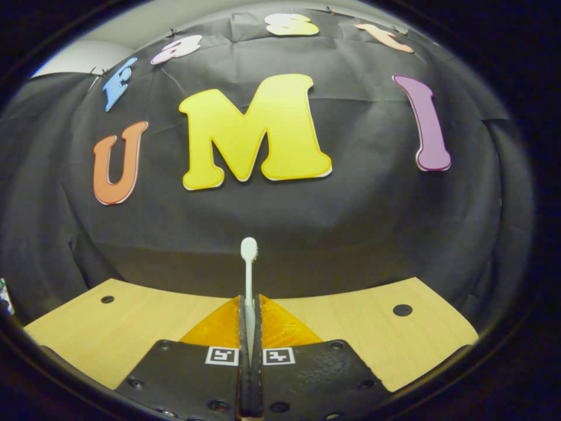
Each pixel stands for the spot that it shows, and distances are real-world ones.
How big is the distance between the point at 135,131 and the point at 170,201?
1.048ft

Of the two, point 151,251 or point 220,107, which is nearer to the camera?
point 220,107

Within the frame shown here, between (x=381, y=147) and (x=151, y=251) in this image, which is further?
(x=151, y=251)

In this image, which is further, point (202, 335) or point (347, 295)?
point (347, 295)

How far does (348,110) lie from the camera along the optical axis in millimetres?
361

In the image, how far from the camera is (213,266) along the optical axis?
444 millimetres

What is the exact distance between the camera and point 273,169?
39.9 centimetres

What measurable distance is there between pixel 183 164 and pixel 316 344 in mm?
482

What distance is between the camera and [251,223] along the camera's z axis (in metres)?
0.419

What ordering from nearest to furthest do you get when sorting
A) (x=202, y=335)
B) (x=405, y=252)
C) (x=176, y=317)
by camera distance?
(x=202, y=335), (x=176, y=317), (x=405, y=252)

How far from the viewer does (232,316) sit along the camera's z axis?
0.101m

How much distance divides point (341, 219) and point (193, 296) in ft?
1.581

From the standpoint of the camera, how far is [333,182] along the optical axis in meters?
0.393

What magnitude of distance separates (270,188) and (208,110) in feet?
0.938

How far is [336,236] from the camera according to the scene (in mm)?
417

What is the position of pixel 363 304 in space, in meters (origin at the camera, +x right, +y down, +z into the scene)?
(0.232, 0.276, 0.405)

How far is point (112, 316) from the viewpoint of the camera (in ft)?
0.888

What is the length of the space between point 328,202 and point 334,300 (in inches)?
11.92

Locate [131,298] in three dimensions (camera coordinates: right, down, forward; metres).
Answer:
(-0.457, 0.318, 0.383)

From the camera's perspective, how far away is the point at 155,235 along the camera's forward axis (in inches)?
17.12

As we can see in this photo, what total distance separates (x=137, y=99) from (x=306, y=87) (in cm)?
59.2

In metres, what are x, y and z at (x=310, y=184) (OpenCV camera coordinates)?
(0.065, -0.063, 0.399)

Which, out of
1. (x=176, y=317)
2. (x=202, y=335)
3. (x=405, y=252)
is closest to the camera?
(x=202, y=335)
